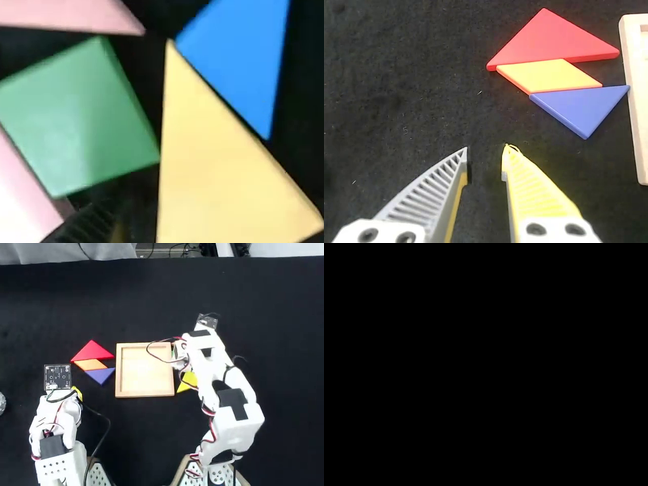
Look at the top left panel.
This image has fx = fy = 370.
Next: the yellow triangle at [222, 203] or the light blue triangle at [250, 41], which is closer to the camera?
the light blue triangle
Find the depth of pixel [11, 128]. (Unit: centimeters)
10.0 cm
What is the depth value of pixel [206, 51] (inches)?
3.5 in
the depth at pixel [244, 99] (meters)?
0.095 m
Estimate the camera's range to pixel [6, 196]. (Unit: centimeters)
11.7 cm
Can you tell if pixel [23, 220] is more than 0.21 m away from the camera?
no
